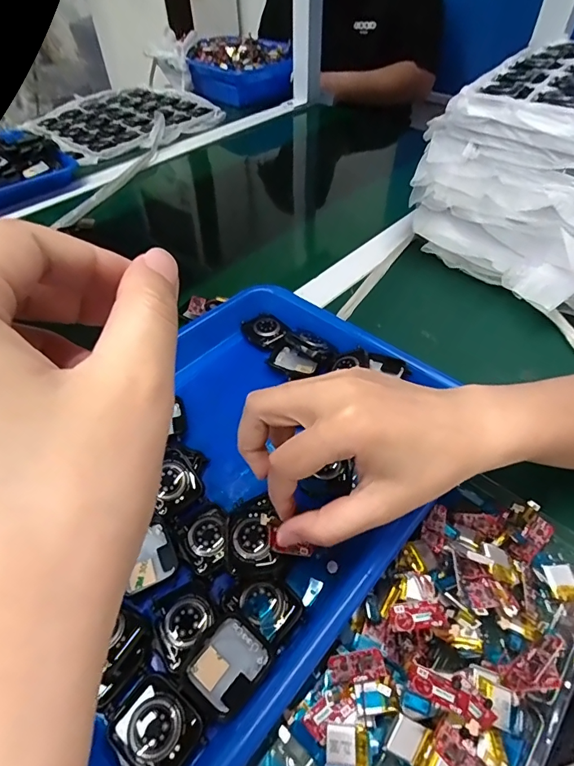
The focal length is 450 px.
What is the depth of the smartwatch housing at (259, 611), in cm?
25.4
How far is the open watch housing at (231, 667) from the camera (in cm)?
23.4
